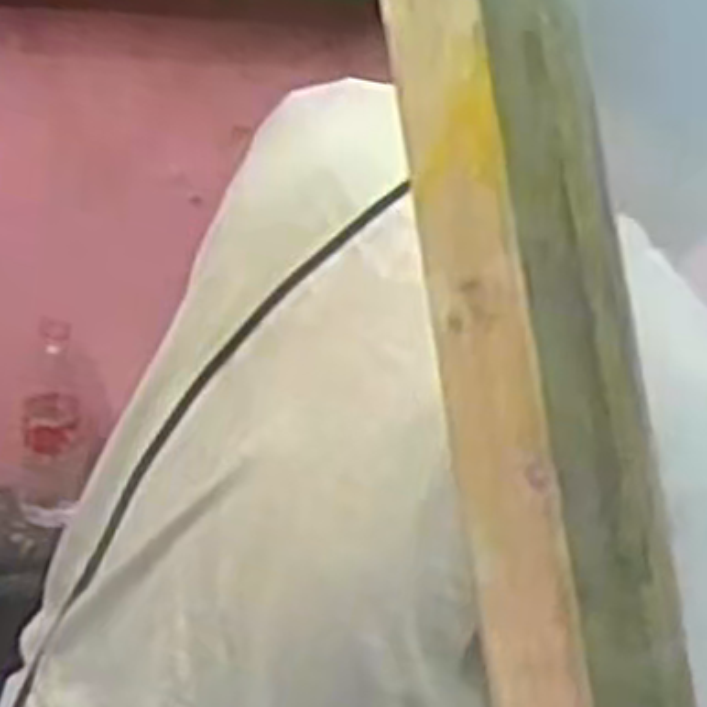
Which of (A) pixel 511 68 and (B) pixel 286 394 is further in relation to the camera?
(B) pixel 286 394

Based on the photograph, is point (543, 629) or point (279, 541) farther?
point (279, 541)

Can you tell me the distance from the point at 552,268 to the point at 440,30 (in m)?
0.057

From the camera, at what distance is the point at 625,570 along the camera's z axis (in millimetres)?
316

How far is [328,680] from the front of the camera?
30.56 inches

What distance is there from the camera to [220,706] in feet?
2.622

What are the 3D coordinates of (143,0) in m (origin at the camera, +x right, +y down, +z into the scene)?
(-0.206, -0.345, 1.396)

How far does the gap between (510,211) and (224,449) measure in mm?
530

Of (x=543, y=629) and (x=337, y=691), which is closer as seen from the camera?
(x=543, y=629)

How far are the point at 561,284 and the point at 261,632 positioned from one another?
19.81 inches

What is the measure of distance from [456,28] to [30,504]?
4.448ft

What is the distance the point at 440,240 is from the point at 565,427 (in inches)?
1.93

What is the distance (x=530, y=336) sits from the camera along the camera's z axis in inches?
12.00

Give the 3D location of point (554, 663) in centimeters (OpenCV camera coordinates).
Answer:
(4.3, 6.5, 31.0)

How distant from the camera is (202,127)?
4.857 ft

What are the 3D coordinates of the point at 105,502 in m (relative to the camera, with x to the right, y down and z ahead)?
(-0.148, 0.088, 0.880)

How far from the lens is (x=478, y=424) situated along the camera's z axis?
31.9cm

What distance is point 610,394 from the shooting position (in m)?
0.317

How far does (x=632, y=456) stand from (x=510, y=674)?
0.178ft

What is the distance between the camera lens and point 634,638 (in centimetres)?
31.6

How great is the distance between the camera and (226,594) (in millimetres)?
787
